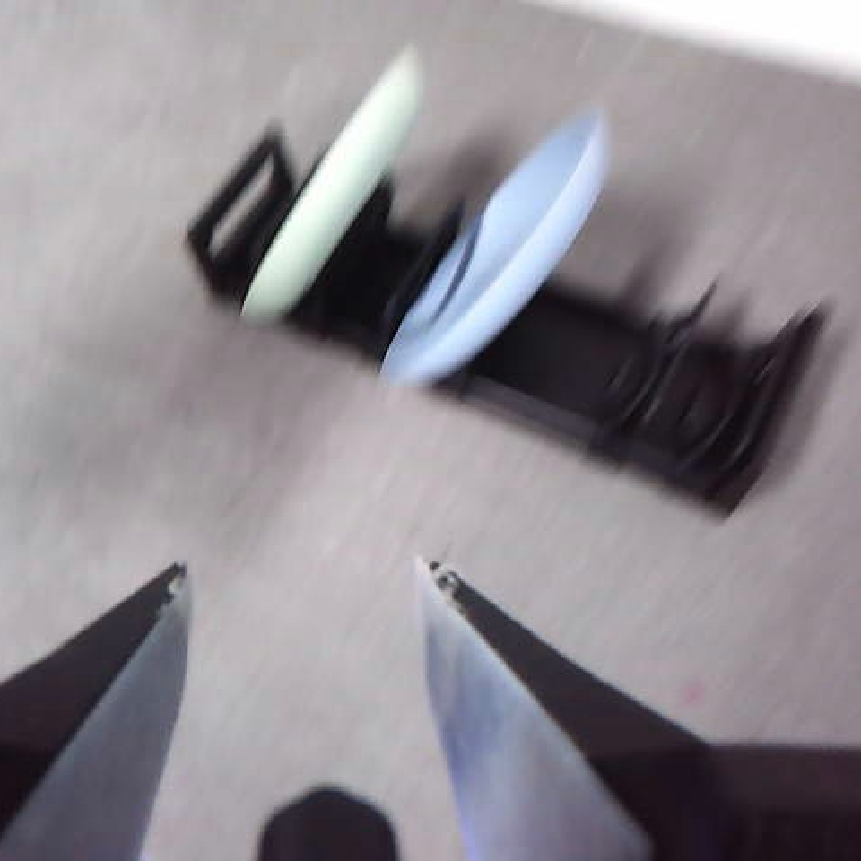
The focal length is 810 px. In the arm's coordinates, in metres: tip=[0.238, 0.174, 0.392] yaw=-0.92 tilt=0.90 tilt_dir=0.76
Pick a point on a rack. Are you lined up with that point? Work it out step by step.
Rack: at (625, 404)
Going straight down, the gripper lands at: (399, 802)
Gap right in the image ≈ 0.159 m
Gap up in the image ≈ 0.233 m
Image right, in the arm's axes = (cos(yaw), sin(yaw)) = (cos(-0.92), sin(-0.92)) = (0.606, -0.796)
Image up, in the arm's axes = (-sin(yaw), cos(yaw)) = (0.796, 0.606)
Move = gap right × image right + gap up × image up = 0.159 × (0.606, -0.796) + 0.233 × (0.796, 0.606) = (0.282, 0.015) m
Goal = tip + move = (0.238, 0.174) + (0.282, 0.015) = (0.520, 0.189) m
Length of the move = √(0.282² + 0.015²) = 0.282 m
Lined up (within 0.02 m)? 0.282 ≥ 0.02, so no
